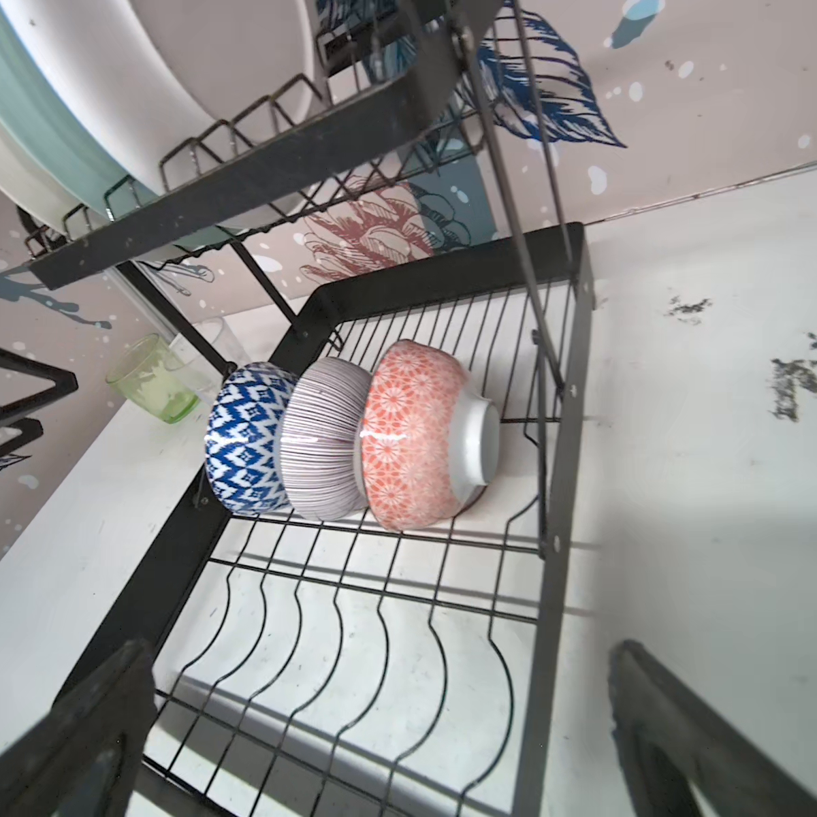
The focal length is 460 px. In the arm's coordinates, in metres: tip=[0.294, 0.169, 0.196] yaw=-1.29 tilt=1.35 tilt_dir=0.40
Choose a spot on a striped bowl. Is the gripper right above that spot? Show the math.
Striped bowl: pixel (318, 461)
Where the gripper would land: below the picture
Gap right in the picture ≈ -0.085 m
Gap up in the picture ≈ 0.157 m
Picture right, in the arm's axes = (cos(yaw), sin(yaw)) = (cos(-1.29), sin(-1.29)) = (0.277, -0.961)
Picture up, in the arm's axes = (-sin(yaw), cos(yaw)) = (0.961, 0.277)
Move = gap right · picture right + gap up · picture up = -0.085 · (0.277, -0.961) + 0.157 · (0.961, 0.277) = (0.127, 0.125) m
New position = tip + move = (0.294, 0.169) + (0.127, 0.125) = (0.421, 0.294) m
Distance to move = √(0.127² + 0.125²) = 0.178 m
Lined up (within 0.02 m)? 0.178 ≥ 0.02, so no
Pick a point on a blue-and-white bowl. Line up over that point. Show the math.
Blue-and-white bowl: pixel (241, 438)
Where the gripper would land: below the picture
Gap right in the picture ≈ -0.144 m
Gap up in the picture ≈ 0.189 m
Picture right, in the arm's axes = (cos(yaw), sin(yaw)) = (cos(-1.29), sin(-1.29)) = (0.277, -0.961)
Picture up, in the arm's axes = (-sin(yaw), cos(yaw)) = (0.961, 0.277)
Move = gap right · picture right + gap up · picture up = -0.144 · (0.277, -0.961) + 0.189 · (0.961, 0.277) = (0.142, 0.191) m
New position = tip + move = (0.294, 0.169) + (0.142, 0.191) = (0.436, 0.360) m
Distance to move = √(0.142² + 0.191²) = 0.238 m
Already lined up (within 0.02 m)? 0.238 ≥ 0.02, so no
